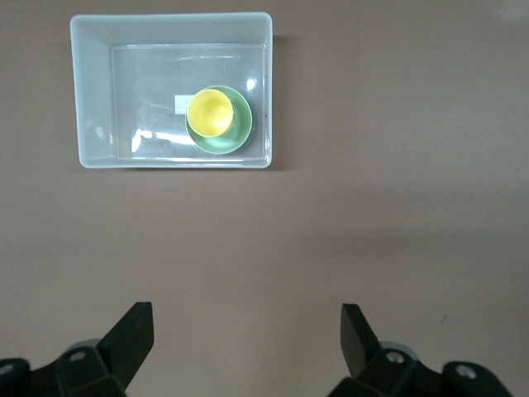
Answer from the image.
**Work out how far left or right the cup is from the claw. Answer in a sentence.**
The lateral shift required before the jaws line up with the cup is 0.087 metres to the left.

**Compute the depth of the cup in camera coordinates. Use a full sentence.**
The camera's distance to the cup comes out to 0.545 metres.

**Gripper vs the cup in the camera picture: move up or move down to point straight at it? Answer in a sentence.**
For the jaws to point directly at the cup, the camera frame direction is up.

